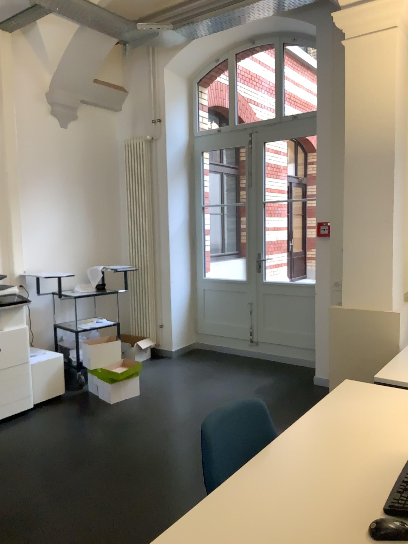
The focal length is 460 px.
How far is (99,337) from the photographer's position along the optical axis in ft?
14.7

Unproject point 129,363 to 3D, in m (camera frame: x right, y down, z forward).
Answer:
(-0.70, 0.93, 4.34)

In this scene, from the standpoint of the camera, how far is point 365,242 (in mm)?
3100

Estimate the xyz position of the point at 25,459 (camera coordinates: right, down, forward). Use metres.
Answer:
(-1.20, 1.30, 3.08)

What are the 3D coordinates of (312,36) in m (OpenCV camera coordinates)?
(0.97, -2.05, 4.06)

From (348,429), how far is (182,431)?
1.89 m

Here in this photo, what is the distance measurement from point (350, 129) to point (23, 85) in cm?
337

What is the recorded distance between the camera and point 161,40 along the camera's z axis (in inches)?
181

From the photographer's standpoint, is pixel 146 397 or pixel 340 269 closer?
pixel 340 269

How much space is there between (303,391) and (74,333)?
2.34 metres

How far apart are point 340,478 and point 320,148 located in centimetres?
279

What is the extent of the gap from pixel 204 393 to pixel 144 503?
1.75m

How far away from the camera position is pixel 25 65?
4.72 metres

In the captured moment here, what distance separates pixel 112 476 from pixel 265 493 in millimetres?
1751

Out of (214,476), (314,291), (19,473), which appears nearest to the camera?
(214,476)

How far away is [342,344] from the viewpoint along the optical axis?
3.21 meters

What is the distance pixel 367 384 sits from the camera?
232cm

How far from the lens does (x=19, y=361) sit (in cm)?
381

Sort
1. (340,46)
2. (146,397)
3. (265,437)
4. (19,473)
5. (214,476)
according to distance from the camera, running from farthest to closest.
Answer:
(146,397) > (340,46) > (19,473) > (265,437) > (214,476)

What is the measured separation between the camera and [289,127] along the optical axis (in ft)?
14.9

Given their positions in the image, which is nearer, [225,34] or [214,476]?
[214,476]

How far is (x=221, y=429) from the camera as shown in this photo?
64.3 inches

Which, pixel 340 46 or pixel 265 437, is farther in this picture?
pixel 340 46
